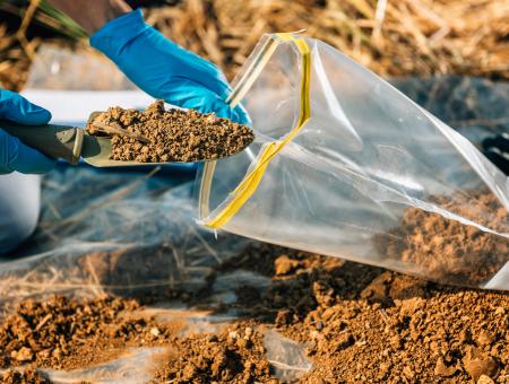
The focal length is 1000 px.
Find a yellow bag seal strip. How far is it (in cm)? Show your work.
Location: (272, 146)
Edges: (220, 227), (308, 46)
Size in the image = sqrt((308 - 220)^2 + (227 - 46)^2) = 201 px
Real size: about 19.0 cm
Depth = focal length * real size / size in the image = 1000 * 19.0 / 201 = 94.5 cm
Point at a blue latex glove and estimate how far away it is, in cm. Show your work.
Location: (165, 67)
Edges: (102, 27), (248, 120)
Size in the image = sqrt((248 - 102)^2 + (120 - 27)^2) = 173 px
Real size: about 18.5 cm
Depth = focal length * real size / size in the image = 1000 * 18.5 / 173 = 106.9 cm
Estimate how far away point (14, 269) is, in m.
1.103
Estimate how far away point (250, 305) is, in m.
1.031
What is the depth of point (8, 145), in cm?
95.3
